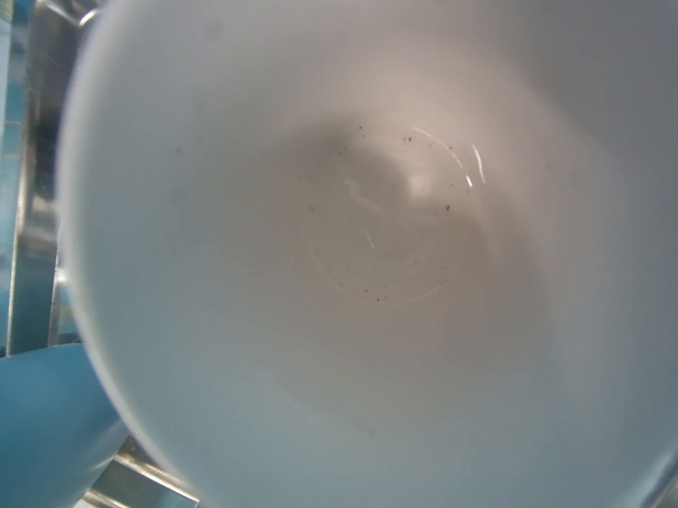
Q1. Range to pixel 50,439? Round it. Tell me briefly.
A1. It's about 13 centimeters away.

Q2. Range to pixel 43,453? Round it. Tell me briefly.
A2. It's about 12 centimeters away.

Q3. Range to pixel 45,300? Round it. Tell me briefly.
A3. It's about 17 centimeters away.

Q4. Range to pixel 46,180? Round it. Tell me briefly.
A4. It's about 15 centimeters away.

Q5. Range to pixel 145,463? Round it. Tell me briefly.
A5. It's about 18 centimeters away.

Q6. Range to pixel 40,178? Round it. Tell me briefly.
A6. It's about 15 centimeters away.

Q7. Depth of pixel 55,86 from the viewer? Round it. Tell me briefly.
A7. 14 centimeters, roughly.

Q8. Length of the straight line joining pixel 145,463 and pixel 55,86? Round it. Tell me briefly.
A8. About 19 centimeters.

